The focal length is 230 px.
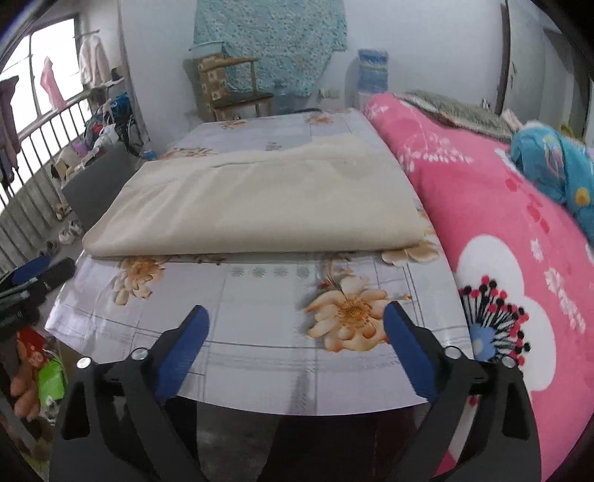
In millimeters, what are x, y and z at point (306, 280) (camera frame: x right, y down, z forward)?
(12, 37, 239)

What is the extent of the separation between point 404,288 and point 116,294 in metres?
0.350

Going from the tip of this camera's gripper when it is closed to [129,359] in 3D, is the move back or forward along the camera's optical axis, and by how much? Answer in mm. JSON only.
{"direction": "back", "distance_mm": 70}

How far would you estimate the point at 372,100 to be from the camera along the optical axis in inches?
27.66

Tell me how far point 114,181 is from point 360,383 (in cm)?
170.9

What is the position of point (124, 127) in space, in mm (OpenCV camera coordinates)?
(-1527, -1057, 1416)

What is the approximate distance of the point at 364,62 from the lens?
1.295m

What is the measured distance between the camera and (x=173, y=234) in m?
0.251

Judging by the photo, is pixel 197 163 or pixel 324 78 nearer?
pixel 197 163

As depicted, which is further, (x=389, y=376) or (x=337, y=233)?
(x=337, y=233)

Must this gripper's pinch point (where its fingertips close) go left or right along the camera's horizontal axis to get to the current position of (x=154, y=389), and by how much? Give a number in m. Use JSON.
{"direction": "left", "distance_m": 0.047}

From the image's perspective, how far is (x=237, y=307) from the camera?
0.222m

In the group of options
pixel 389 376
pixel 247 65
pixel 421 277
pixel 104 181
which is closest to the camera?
pixel 389 376

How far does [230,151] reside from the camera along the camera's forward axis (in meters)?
0.487

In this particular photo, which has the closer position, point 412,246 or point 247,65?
point 412,246

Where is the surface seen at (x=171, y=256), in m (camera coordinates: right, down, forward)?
(-0.165, 0.015, 0.275)

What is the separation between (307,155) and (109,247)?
345 mm

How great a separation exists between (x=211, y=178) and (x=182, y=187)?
4.6 cm

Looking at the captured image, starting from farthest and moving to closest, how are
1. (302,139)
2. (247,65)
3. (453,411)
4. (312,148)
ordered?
(247,65) → (302,139) → (312,148) → (453,411)

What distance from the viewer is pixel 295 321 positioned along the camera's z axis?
20.7cm

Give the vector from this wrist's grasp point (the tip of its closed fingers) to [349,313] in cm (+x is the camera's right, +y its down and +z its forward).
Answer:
(5.1, 2.8, 7.8)

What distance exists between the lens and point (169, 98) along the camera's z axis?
1.402 m

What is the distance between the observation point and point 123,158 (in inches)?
44.70

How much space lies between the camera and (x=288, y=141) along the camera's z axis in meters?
0.495

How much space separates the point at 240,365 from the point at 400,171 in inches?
14.10

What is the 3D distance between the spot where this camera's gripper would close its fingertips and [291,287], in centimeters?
10.5

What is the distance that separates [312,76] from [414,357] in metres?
2.115
